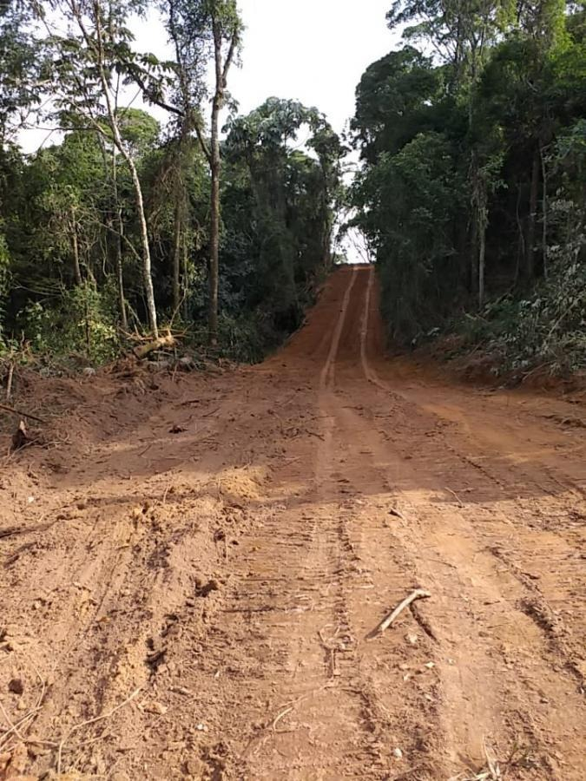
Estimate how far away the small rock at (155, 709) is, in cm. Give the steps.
Opposite edges: (144, 706), (166, 710)
True size ~ 9.8 cm
Size in pixels = sqrt((166 - 144)**2 + (710 - 706)**2) = 22 px
Focal length ~ 550 px
Distance = focal length * true size / size in pixels = 550 * 9.8 / 22 = 245.0 cm
